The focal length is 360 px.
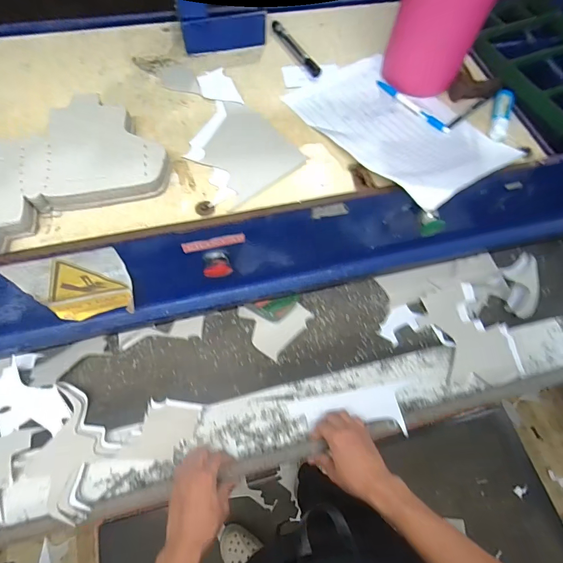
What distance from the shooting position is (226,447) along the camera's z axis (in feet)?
1.952

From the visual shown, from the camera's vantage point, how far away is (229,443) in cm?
59.8

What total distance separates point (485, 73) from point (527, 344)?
510 mm

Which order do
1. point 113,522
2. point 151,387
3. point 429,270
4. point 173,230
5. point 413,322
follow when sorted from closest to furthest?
point 173,230, point 151,387, point 413,322, point 429,270, point 113,522

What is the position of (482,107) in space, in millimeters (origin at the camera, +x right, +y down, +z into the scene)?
(313, -271, 558)

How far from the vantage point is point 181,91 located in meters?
0.541

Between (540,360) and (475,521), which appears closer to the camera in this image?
(540,360)

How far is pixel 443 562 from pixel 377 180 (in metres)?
0.460

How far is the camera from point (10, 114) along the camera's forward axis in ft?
1.679

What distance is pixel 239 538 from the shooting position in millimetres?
1213

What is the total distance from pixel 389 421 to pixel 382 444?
912 mm

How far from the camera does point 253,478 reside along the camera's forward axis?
131.9cm

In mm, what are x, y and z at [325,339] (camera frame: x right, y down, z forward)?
(82, 108, 661)

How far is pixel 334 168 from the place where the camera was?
1.606 ft

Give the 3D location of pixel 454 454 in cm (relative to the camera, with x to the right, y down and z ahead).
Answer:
(67.2, 67.2, 139.1)

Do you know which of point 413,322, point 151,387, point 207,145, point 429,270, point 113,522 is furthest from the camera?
point 113,522

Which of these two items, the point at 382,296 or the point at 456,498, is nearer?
the point at 382,296

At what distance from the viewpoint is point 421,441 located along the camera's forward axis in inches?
55.32

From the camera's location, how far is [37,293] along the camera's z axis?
0.465 m

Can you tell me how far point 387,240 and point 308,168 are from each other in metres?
0.194

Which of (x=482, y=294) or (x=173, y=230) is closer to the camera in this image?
(x=173, y=230)

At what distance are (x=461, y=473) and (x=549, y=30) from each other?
4.613ft

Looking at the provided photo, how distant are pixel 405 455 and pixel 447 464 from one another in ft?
0.536
